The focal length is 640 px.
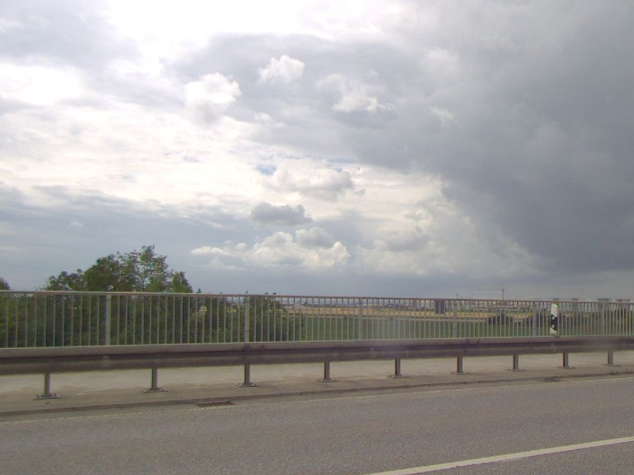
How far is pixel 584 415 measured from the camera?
7.24m

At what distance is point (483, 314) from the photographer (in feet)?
49.0

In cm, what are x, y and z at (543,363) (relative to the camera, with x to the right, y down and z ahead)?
(452, 240, 1221)

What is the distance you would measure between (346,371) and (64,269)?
41.7 meters

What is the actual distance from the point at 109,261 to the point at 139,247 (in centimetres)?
337

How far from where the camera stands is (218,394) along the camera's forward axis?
854 cm

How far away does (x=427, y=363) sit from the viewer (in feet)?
38.7

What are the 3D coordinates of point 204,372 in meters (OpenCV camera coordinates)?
(-1.78, 2.09, 10.33)

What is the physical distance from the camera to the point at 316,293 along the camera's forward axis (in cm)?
1323

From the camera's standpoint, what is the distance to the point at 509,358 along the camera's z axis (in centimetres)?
1267

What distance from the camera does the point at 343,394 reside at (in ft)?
28.2

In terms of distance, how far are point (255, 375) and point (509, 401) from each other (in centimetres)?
395

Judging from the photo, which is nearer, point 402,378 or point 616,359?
point 402,378

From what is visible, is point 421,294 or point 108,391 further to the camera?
point 421,294

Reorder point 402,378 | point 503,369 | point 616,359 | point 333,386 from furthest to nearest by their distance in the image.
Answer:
point 616,359 > point 503,369 > point 402,378 > point 333,386

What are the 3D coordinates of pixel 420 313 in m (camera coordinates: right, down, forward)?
(2.33, 1.64, 14.14)

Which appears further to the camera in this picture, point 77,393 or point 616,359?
point 616,359

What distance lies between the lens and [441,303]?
14.4m

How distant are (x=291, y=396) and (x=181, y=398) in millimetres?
1398

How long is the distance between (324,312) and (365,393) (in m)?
4.60

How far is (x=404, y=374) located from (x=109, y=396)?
4595 mm

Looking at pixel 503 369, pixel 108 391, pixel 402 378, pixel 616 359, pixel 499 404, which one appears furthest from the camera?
pixel 616 359

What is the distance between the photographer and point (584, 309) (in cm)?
1644
